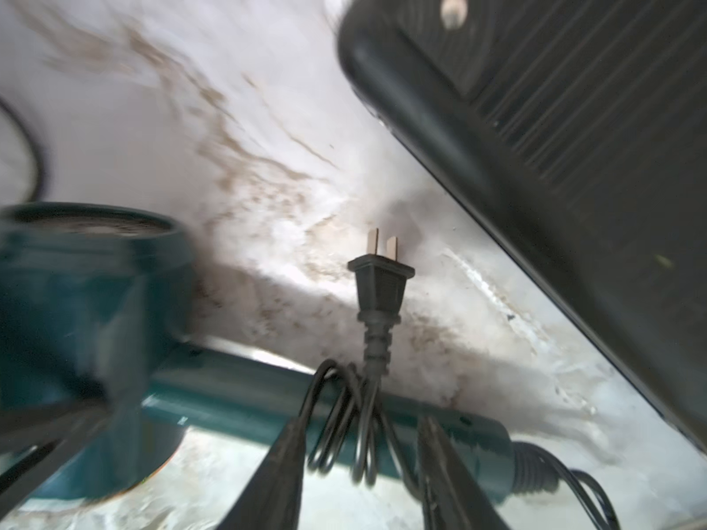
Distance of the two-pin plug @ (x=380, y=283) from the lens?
Maybe 12.3 cm.
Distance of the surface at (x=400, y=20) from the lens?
Maybe 7.1 cm.
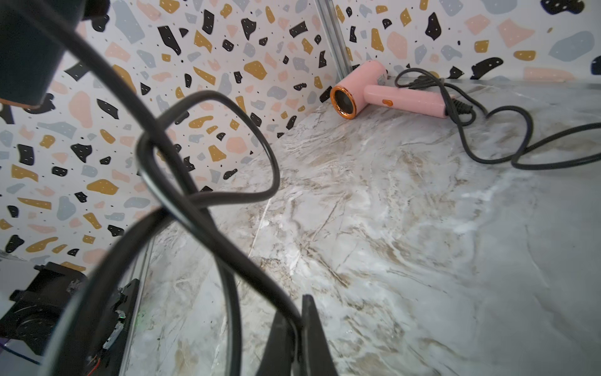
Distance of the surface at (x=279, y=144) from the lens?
Maybe 56.8 cm.
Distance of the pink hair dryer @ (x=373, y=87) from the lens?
Maybe 42.2 cm.
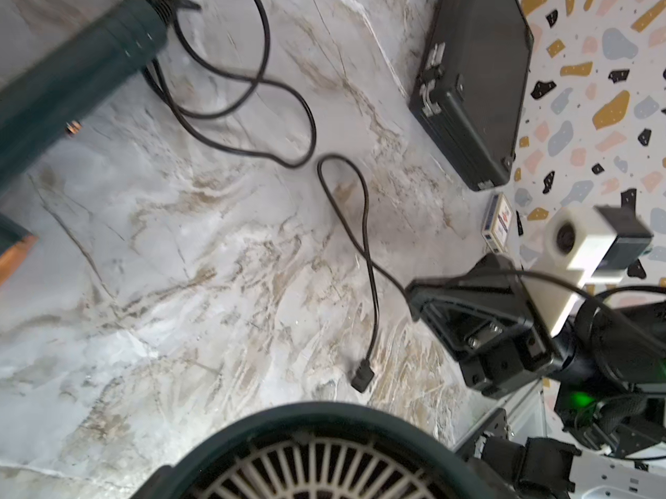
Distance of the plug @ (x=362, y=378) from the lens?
Maybe 40.9 cm.
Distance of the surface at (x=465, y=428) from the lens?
Maybe 57.6 cm.
